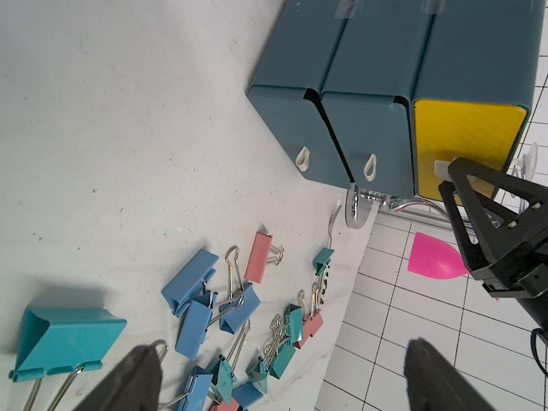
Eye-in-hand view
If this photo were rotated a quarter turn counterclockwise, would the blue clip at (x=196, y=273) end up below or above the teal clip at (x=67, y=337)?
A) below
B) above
B

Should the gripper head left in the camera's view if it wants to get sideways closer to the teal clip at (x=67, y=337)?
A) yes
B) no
A

